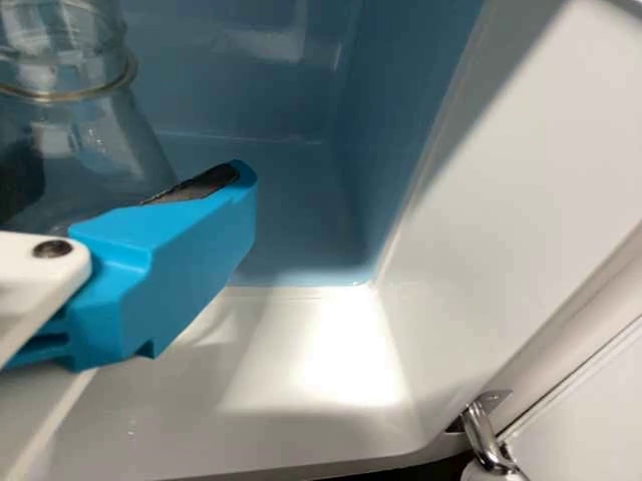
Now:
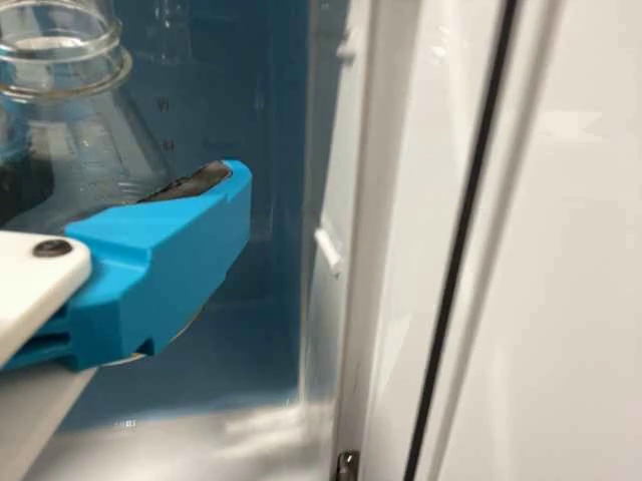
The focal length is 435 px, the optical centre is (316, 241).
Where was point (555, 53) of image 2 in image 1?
out of view
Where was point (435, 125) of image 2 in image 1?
out of view
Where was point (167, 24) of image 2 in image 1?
out of view
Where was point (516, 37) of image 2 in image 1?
out of view
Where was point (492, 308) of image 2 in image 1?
out of view
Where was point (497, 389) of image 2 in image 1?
out of view
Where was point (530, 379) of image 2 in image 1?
out of view
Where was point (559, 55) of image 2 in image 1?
out of view
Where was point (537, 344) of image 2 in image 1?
out of view
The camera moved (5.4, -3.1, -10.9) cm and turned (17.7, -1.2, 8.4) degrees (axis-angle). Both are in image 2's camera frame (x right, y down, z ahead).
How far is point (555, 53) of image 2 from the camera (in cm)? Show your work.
Same point in image 1: out of view, so can't triangulate
Estimated depth ≈ 10.8 cm
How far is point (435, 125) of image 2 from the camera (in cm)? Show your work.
Same point in image 1: out of view, so can't triangulate
Estimated depth ≈ 13.8 cm
